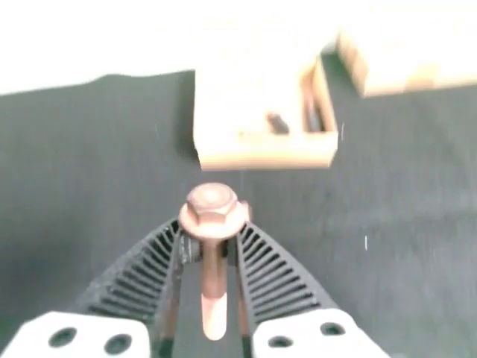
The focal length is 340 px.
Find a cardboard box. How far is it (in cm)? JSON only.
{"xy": [235, 93], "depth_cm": 46.5}
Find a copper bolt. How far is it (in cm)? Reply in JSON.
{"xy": [212, 215], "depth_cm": 11.1}
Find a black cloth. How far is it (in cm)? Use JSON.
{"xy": [100, 165], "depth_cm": 40.7}
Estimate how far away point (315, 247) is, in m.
0.34
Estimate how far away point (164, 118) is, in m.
0.45
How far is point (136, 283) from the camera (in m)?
0.09
